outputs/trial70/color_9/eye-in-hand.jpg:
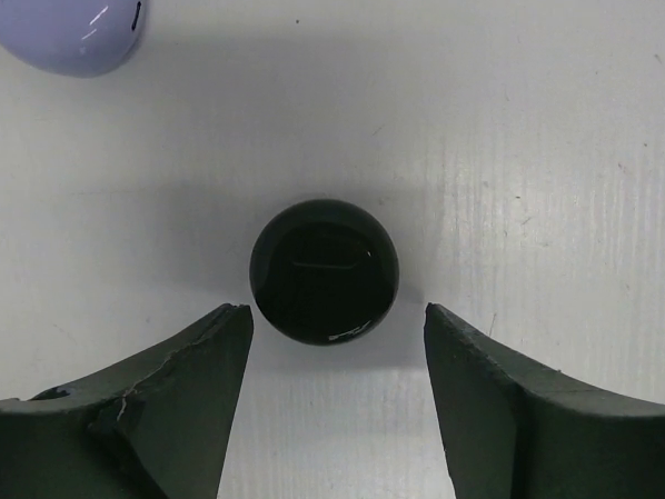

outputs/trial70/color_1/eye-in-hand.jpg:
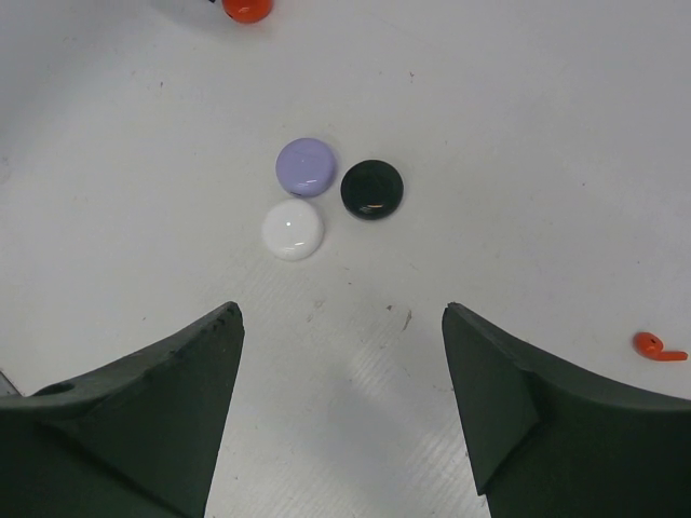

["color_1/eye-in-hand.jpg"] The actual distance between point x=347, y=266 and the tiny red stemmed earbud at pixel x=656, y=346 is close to 22.0 cm.
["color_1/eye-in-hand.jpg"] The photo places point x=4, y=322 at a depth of 34.7 cm.
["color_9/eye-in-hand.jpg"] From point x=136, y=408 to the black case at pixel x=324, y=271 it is 7.4 cm.
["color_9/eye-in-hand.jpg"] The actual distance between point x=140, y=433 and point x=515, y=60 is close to 14.9 cm.
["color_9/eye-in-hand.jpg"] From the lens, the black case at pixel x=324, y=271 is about 13.6 cm away.
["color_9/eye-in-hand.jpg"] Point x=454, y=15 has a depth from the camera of 14.1 cm.
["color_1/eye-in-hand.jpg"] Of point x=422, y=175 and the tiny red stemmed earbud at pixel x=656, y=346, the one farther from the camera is point x=422, y=175.
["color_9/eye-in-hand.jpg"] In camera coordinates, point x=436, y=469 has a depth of 17.0 cm.
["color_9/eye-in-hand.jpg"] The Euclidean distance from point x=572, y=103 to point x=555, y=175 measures 2.3 cm.
